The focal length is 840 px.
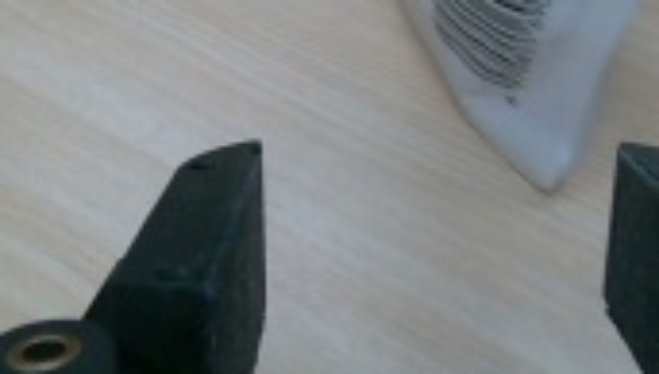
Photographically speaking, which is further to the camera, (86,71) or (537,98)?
(86,71)

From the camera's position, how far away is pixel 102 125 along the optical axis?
177mm

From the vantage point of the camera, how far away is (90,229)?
16.1cm

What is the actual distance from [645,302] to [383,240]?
7.3cm

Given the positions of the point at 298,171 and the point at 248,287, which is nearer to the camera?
the point at 248,287

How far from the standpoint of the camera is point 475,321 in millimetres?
150

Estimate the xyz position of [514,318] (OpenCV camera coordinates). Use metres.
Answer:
(0.033, 0.023, 0.150)

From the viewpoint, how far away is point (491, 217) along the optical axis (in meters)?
0.164

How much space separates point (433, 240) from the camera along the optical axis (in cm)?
16.1

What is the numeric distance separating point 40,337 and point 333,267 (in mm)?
90

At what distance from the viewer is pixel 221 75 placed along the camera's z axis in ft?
0.610

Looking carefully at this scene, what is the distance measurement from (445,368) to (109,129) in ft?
0.278

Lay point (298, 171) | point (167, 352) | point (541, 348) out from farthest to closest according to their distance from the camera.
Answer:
1. point (298, 171)
2. point (541, 348)
3. point (167, 352)

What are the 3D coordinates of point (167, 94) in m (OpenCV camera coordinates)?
(-0.035, -0.020, 0.182)

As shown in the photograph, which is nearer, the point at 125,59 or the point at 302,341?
the point at 302,341

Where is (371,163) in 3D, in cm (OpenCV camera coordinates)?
(0.9, -0.5, 17.2)

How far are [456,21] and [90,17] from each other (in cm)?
8.8

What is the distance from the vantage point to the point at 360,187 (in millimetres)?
168

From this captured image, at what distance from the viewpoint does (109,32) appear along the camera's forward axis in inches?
7.63

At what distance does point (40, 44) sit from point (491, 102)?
102 mm

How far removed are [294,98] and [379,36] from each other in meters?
0.028

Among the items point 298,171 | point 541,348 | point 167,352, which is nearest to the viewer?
point 167,352

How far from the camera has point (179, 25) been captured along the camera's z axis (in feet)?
0.641
